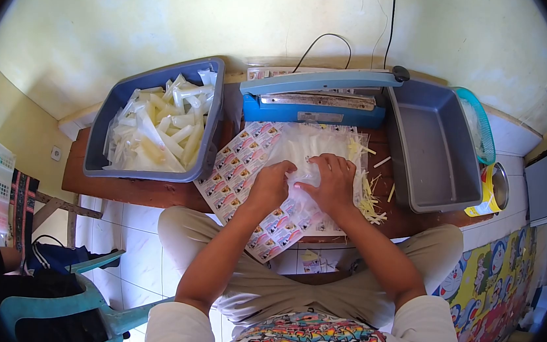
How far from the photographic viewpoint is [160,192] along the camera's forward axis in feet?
1.78

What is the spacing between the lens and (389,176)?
0.50 m

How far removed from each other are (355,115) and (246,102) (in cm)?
29.1

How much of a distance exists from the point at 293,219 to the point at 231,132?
314 millimetres

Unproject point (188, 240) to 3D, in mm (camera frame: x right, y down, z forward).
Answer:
(-173, 143, 368)

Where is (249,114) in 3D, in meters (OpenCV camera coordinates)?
(-0.066, -0.158, 0.549)

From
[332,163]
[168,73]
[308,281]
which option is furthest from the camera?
[308,281]

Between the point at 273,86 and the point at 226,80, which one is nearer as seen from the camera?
the point at 273,86

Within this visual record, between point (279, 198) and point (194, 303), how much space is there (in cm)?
27.3

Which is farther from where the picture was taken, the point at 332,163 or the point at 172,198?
the point at 172,198

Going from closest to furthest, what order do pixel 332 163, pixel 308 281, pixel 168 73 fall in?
pixel 332 163 → pixel 168 73 → pixel 308 281

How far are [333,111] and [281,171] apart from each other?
0.23m

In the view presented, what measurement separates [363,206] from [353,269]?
0.29 m

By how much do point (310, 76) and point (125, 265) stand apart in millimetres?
1151

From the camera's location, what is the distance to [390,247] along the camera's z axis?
0.34m

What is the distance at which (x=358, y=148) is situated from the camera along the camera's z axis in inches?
20.46

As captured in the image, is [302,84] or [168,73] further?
[168,73]

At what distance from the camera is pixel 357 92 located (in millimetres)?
555

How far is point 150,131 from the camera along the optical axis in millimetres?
463

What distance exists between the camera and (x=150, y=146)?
0.47m

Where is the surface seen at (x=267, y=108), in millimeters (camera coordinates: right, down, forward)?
(-16, -165, 516)

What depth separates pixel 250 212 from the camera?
0.38m

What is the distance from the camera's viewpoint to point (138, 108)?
1.762ft
